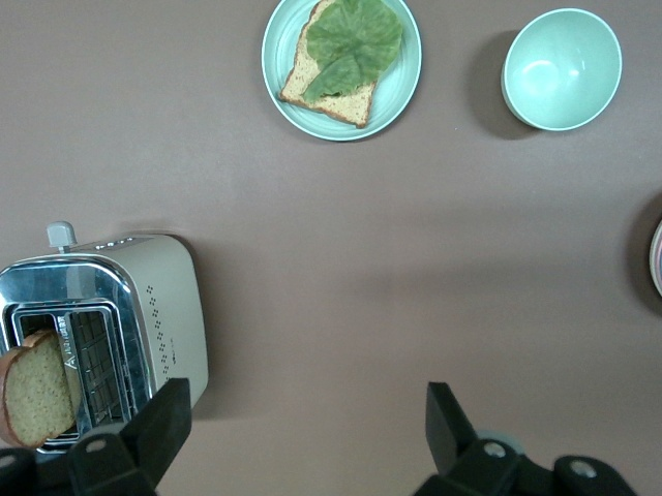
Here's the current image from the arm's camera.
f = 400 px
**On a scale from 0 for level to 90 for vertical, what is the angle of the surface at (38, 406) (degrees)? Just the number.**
77

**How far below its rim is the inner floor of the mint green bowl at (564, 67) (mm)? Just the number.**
43

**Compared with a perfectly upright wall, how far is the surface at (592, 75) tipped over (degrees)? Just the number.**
36

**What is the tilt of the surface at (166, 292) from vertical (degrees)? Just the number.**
1

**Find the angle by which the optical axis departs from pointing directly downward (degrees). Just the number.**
9

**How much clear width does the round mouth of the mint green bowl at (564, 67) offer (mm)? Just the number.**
126

